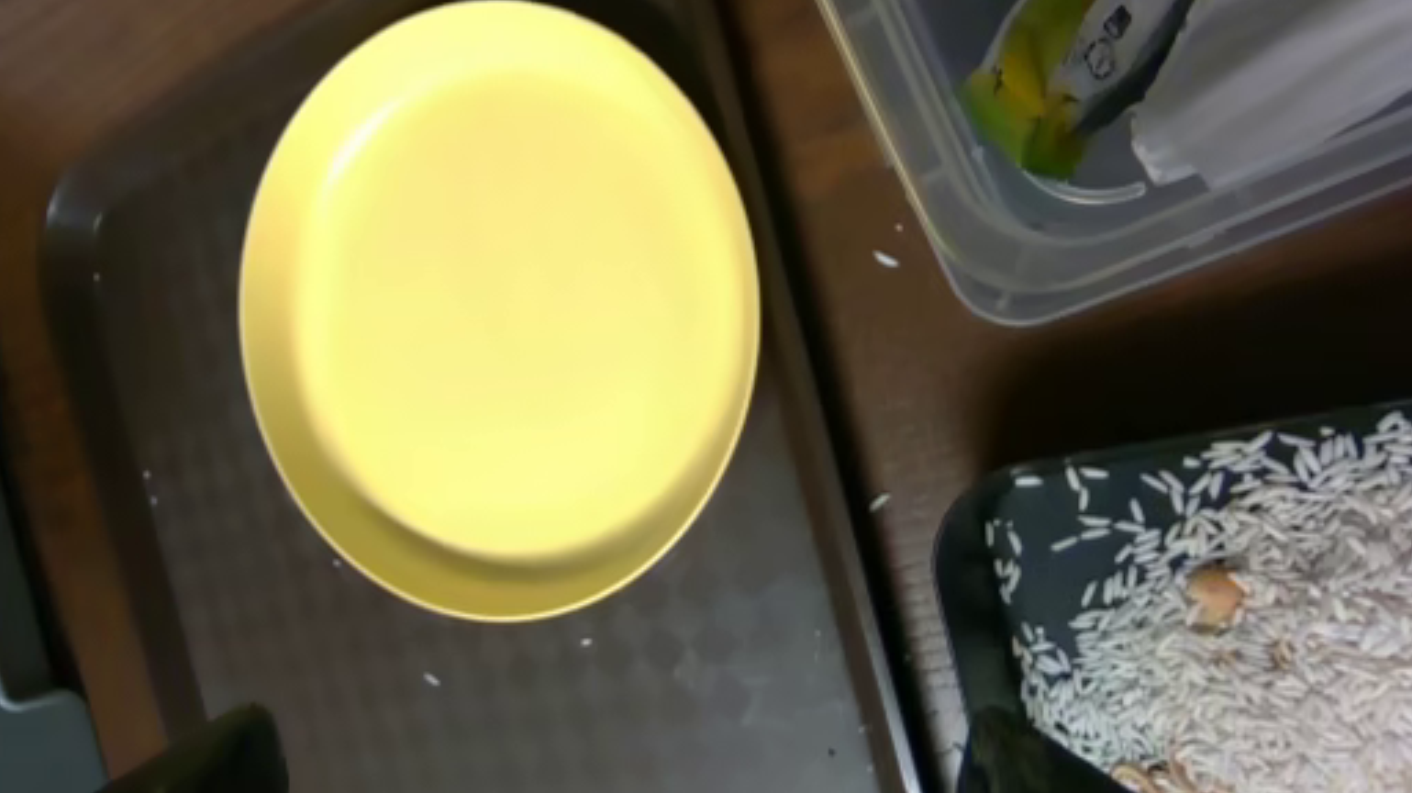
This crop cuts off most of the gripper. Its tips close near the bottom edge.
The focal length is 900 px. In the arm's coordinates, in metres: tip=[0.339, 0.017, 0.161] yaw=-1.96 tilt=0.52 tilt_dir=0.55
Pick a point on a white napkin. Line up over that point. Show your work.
White napkin: at (1314, 42)
Spot straight below the gripper: (871, 514)
Error right in the image ≈ 0.081 m
Error up in the image ≈ 0.101 m
Image right, in the arm's axes = (cos(yaw), sin(yaw)) = (cos(-1.96), sin(-1.96)) = (-0.379, -0.925)
Image up, in the arm's axes = (-sin(yaw), cos(yaw)) = (0.925, -0.379)
Move = error right · image right + error up · image up = 0.081 · (-0.379, -0.925) + 0.101 · (0.925, -0.379) = (0.063, -0.113) m
Goal = tip + move = (0.339, 0.017) + (0.063, -0.113) = (0.402, -0.096) m
Length of the move = √(0.063² + (-0.113)²) = 0.129 m
Lined up before the move (within 0.02 m)? 0.129 ≥ 0.02, so no
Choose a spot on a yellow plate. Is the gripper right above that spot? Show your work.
Yellow plate: at (499, 282)
Spot straight below the gripper: (871, 514)
Error right in the image ≈ -0.117 m
Error up in the image ≈ 0.064 m
Image right, in the arm's axes = (cos(yaw), sin(yaw)) = (cos(-1.96), sin(-1.96)) = (-0.379, -0.925)
Image up, in the arm's axes = (-sin(yaw), cos(yaw)) = (0.925, -0.379)
Move = error right · image right + error up · image up = -0.117 · (-0.379, -0.925) + 0.064 · (0.925, -0.379) = (0.104, 0.084) m
Goal = tip + move = (0.339, 0.017) + (0.104, 0.084) = (0.443, 0.101) m
Length of the move = √(0.104² + 0.084²) = 0.134 m
Lined up (within 0.02 m)? 0.134 ≥ 0.02, so no
